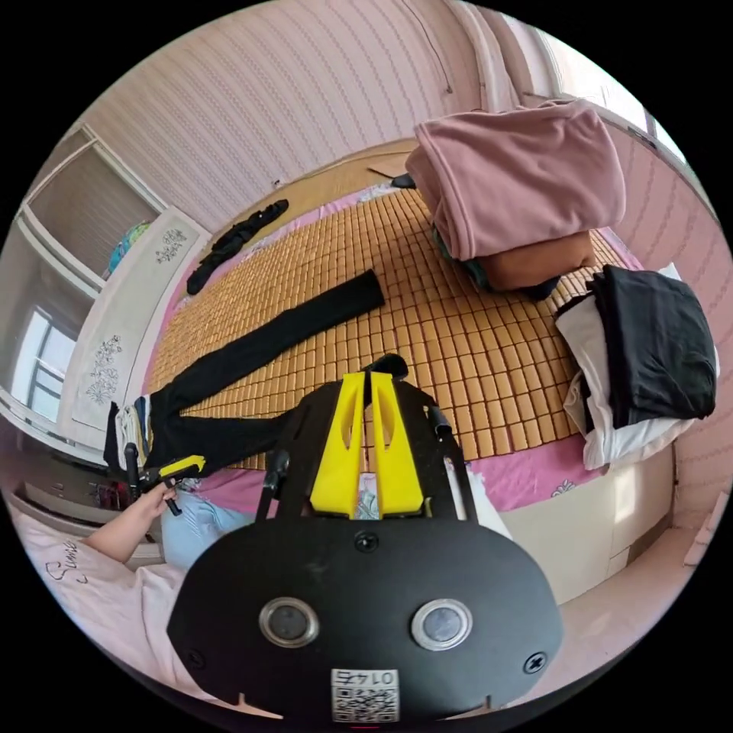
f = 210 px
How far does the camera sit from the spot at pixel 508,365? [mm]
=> Estimated at 282 millimeters.
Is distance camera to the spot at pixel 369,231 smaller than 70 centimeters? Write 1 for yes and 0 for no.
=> 1
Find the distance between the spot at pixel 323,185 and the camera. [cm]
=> Maybe 82.9 centimeters.
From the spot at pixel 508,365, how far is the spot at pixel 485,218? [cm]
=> They're about 20.8 centimeters apart.
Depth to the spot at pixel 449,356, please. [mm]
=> It's roughly 319 millimeters from the lens.
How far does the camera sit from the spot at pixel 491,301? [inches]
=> Somewhere near 12.8 inches.
